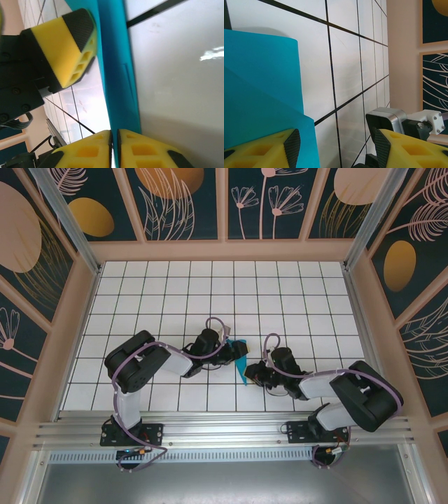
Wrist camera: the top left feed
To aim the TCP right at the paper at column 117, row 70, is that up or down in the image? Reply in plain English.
In this camera frame, the fingers aim at the paper at column 117, row 70 once they move up.
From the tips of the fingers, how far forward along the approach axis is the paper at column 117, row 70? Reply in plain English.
In the pointing direction, the distance still to close between the jaws and the paper at column 117, row 70 is 20 millimetres.
